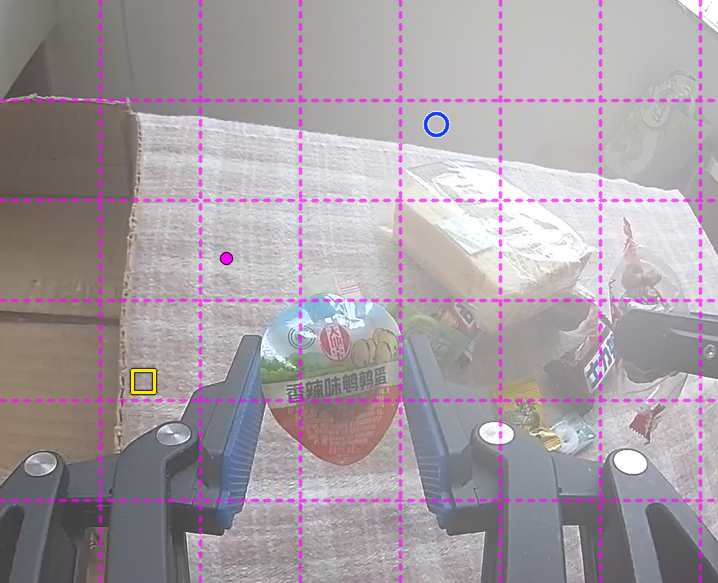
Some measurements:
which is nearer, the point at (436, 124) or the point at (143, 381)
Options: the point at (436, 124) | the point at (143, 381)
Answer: the point at (143, 381)
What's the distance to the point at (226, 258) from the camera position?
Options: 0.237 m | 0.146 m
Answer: 0.237 m
